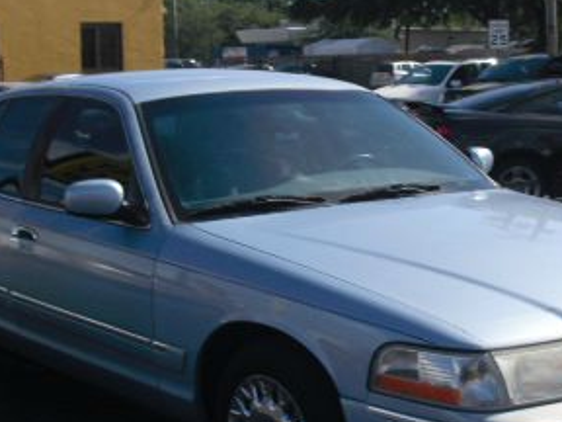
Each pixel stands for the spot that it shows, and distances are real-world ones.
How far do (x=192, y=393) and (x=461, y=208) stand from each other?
130cm

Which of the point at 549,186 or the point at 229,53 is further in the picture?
the point at 229,53

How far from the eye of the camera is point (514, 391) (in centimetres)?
376

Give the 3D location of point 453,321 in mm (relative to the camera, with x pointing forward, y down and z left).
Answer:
(3868, 333, -522)

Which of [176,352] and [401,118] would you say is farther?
[401,118]

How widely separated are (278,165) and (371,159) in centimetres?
47

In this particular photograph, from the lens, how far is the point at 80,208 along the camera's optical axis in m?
4.91

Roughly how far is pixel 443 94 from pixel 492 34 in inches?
181

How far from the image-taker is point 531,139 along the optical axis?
514 inches

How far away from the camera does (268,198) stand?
16.5 ft

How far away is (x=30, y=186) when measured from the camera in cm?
586

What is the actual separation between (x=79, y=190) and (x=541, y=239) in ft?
5.72

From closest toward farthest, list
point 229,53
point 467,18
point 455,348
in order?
point 455,348, point 467,18, point 229,53

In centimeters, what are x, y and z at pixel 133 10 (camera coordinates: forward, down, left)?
(3714, -569, 418)

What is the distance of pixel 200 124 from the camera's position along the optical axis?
531 cm

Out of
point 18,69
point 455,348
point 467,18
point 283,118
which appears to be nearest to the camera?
point 455,348

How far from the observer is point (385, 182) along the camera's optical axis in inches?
210

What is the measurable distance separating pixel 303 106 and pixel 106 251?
110cm

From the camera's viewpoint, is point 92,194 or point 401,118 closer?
point 92,194

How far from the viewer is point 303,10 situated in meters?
53.8

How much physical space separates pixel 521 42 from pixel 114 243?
45.1 meters

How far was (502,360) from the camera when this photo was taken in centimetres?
377

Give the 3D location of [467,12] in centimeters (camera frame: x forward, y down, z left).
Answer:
(4954, -761, -717)
